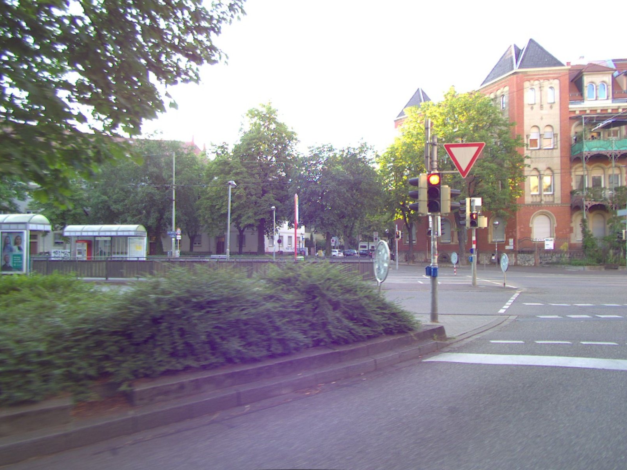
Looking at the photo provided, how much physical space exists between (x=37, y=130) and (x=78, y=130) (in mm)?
555

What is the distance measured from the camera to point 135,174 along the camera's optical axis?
133 feet

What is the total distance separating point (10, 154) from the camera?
4.18 m

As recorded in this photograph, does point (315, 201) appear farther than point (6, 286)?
Yes

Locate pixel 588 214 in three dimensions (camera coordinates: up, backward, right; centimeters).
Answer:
(169, -3476, 2420)

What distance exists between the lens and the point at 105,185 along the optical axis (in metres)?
39.0

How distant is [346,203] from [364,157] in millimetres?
4614

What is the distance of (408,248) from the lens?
42.4 meters

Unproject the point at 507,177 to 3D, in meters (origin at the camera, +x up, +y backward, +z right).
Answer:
(4.69, -33.14, 16.37)

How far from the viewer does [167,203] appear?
40.4m

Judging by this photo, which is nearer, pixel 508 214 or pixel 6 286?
pixel 6 286

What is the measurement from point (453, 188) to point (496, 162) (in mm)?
4459

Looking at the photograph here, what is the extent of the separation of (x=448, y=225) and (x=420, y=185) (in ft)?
118

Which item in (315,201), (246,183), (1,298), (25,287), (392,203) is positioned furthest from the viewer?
(392,203)

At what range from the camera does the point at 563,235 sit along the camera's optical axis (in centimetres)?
3459

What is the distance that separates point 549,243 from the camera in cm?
3302

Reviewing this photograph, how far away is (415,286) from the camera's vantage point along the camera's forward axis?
14.5 metres

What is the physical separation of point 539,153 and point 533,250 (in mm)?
8587

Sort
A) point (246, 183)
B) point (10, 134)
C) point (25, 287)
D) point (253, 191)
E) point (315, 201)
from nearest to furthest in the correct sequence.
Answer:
point (10, 134) < point (25, 287) < point (315, 201) < point (246, 183) < point (253, 191)

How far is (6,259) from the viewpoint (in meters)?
16.7

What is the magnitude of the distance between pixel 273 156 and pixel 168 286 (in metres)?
33.6

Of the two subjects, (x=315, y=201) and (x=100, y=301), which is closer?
(x=100, y=301)

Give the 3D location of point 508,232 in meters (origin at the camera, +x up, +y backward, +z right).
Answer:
(0.19, -35.62, 17.72)
